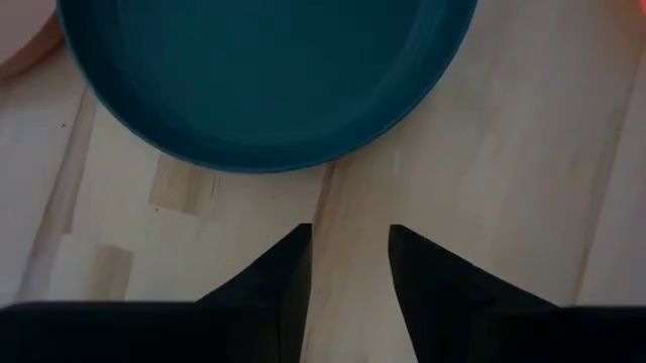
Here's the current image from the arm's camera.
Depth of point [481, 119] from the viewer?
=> 16.3 cm
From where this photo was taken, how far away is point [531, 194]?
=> 16.1 cm
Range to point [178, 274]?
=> 17.0 cm
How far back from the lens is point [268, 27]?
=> 16.7 cm
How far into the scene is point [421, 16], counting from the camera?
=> 16.0 cm
